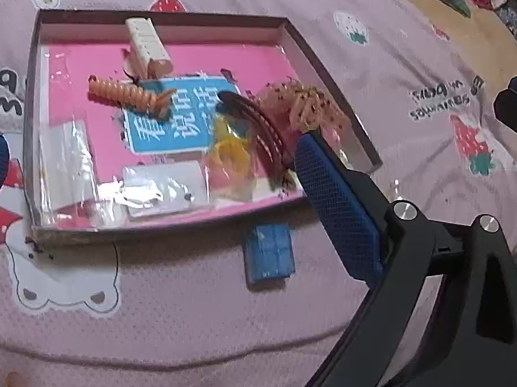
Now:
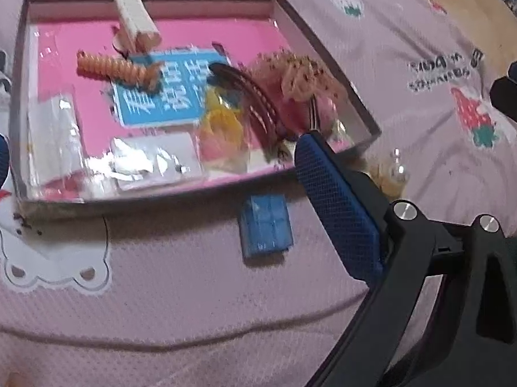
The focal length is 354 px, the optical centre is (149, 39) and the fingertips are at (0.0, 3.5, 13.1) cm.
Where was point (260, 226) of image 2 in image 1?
[265, 254]
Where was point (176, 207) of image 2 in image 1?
[183, 235]
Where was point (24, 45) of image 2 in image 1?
[36, 66]
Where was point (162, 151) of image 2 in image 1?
[172, 180]
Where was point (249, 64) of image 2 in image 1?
[257, 93]
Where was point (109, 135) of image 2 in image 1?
[120, 162]
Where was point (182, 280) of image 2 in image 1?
[189, 304]
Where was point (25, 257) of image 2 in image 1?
[37, 280]
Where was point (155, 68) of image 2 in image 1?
[166, 96]
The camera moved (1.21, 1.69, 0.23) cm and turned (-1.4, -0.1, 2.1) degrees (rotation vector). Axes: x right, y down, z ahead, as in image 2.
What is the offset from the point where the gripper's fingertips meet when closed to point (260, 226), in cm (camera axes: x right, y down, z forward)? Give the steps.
Match in image 1: (265, 254)
Lens distortion: too large to triangulate
Estimated depth: about 20.4 cm
Right of the camera: about 7.4 cm
Down from the camera: about 12.5 cm
Offset = (right, down, depth) - fingertips = (7.4, 12.5, 20.4) - (0.0, 3.5, 13.1) = (7.4, 9.0, 7.3) cm
Between the fingers? no
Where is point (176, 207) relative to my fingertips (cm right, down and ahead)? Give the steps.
Match in image 1: (183, 235)
Lens distortion: too large to triangulate
Estimated depth: about 22.9 cm
Right of the camera: about 1.9 cm
Down from the camera: about 11.9 cm
Offset = (right, down, depth) - fingertips = (1.9, 11.9, 22.9) - (0.0, 3.5, 13.1) = (1.9, 8.4, 9.8) cm
Between the fingers? no
